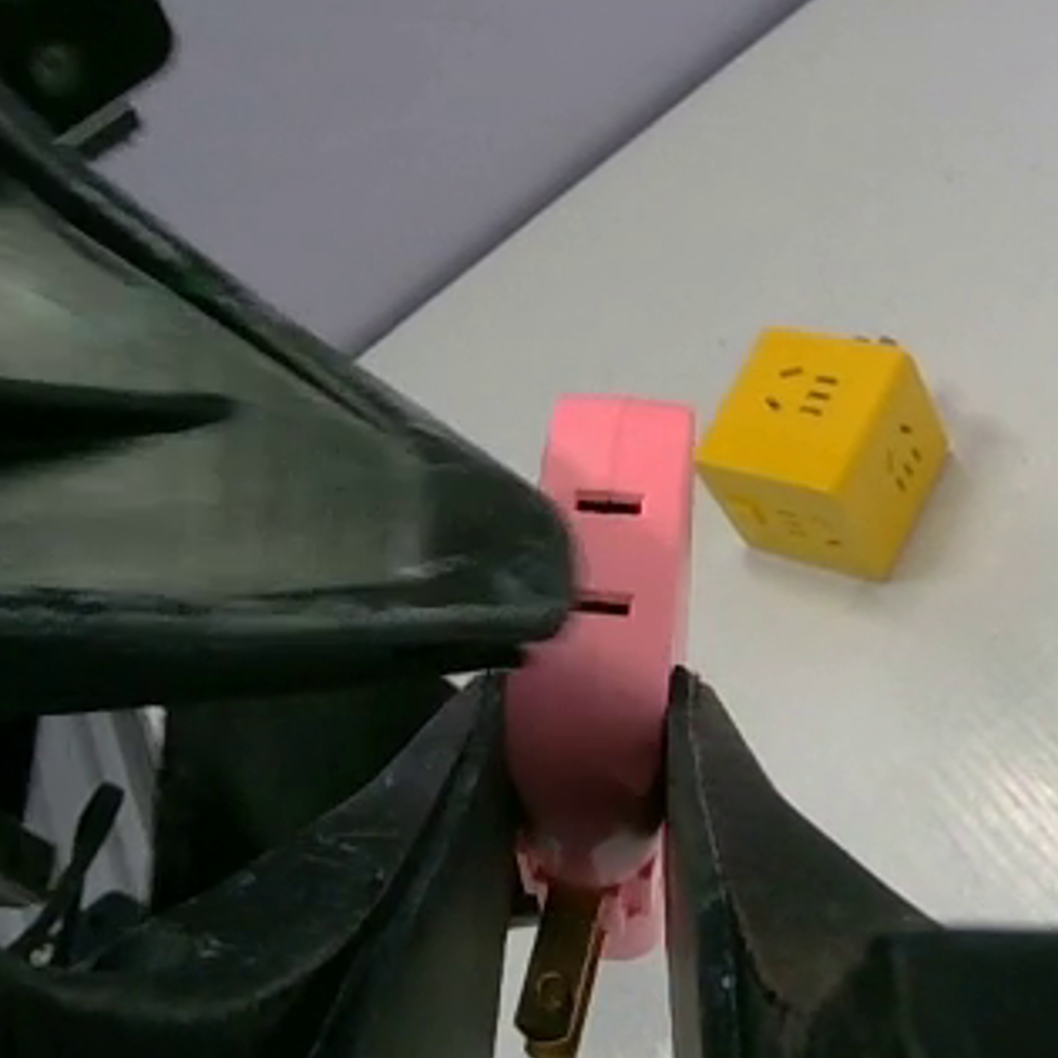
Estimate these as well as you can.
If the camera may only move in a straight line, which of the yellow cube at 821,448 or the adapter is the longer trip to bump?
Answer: the yellow cube
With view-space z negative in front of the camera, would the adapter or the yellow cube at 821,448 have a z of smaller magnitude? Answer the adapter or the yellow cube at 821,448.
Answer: the adapter
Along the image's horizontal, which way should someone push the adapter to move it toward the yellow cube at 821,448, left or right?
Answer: right
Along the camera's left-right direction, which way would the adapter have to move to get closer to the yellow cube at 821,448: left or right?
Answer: right
